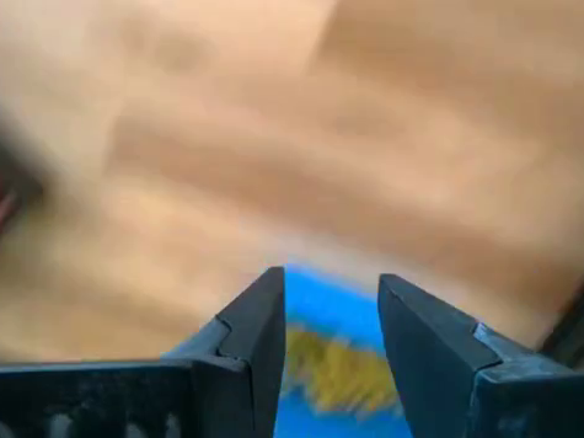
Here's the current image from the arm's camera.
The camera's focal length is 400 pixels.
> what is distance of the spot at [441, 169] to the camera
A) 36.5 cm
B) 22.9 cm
B)
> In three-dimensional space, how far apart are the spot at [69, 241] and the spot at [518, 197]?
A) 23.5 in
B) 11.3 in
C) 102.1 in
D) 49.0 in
B)
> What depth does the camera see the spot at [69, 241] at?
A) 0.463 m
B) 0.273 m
B)
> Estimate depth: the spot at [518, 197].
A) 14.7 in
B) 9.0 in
B)
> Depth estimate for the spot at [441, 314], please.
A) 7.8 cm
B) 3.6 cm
A)
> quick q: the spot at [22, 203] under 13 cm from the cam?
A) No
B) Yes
A)
